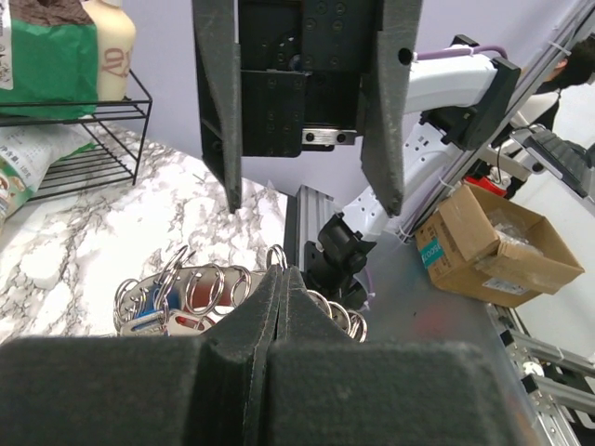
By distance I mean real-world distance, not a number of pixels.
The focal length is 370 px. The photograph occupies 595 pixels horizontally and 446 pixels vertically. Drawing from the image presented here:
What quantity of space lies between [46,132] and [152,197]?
19.5cm

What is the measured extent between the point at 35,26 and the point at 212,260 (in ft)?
1.24

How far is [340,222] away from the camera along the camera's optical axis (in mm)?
605

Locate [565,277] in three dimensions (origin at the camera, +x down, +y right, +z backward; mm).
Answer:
(112, 595, -807)

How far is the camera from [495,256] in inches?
29.32

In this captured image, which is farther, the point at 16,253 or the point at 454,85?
the point at 16,253

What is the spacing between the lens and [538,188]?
2617 mm

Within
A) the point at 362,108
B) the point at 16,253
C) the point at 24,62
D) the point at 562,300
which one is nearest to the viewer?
the point at 362,108

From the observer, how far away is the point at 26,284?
1.454 ft

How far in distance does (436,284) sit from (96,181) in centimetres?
74.0

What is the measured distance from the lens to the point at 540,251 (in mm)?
878

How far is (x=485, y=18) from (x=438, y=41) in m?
0.09

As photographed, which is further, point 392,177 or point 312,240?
point 312,240

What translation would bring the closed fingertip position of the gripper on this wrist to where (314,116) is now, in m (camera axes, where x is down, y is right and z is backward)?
(-0.087, 0.015, -0.074)

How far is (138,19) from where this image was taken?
0.70 metres

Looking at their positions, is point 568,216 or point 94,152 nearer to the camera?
point 94,152

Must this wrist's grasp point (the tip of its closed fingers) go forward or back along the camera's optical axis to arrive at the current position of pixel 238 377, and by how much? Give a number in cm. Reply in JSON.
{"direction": "back", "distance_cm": 10.3}

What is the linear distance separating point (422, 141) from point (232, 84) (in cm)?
41.1

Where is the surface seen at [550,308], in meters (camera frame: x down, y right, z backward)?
(0.511, 1.589, -2.281)

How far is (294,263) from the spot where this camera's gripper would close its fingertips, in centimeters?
55.8

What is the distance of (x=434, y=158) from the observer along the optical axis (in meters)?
0.51

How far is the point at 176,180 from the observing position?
28.46 inches

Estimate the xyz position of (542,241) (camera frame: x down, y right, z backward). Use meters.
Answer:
(0.034, 0.598, -0.890)

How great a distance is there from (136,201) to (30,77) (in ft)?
0.82

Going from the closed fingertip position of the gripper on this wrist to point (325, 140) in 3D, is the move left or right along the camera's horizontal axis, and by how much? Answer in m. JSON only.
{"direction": "right", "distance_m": 0.023}

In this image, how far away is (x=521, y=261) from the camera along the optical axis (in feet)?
2.46

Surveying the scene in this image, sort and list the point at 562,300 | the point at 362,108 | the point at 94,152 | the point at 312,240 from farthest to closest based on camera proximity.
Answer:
1. the point at 562,300
2. the point at 312,240
3. the point at 94,152
4. the point at 362,108
